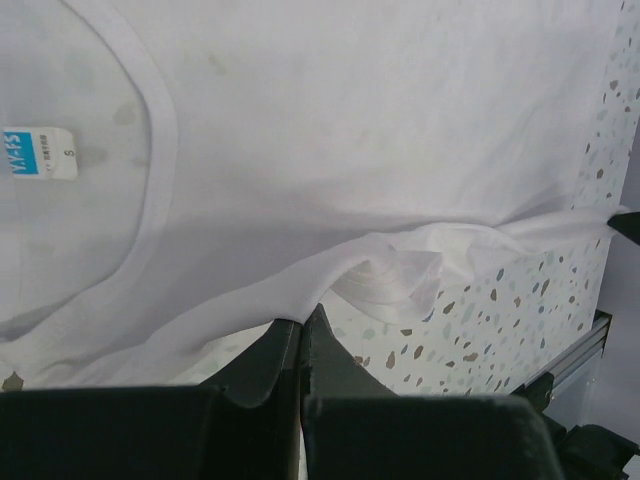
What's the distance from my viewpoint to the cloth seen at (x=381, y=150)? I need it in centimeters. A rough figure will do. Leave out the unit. 30
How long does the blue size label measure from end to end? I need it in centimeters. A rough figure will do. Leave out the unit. 2
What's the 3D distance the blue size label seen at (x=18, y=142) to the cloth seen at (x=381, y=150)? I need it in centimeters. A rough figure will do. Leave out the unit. 22
